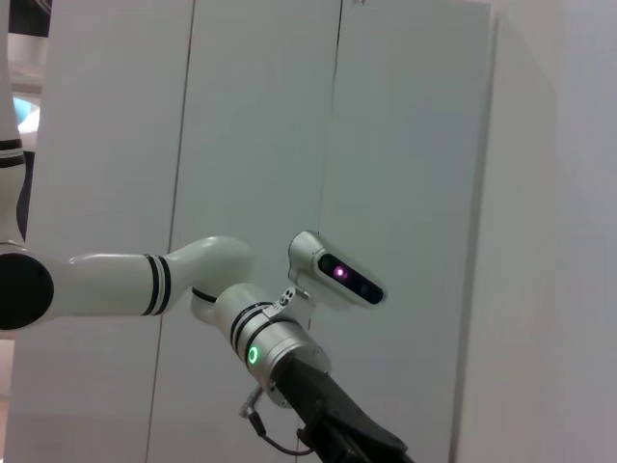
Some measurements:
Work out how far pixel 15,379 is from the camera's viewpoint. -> about 158 cm
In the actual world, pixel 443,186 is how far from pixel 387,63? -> about 31 cm
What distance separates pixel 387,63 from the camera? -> about 135 cm
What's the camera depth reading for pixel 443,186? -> about 135 cm
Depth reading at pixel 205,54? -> about 142 cm
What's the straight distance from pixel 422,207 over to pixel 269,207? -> about 37 cm
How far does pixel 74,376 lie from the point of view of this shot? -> about 156 cm
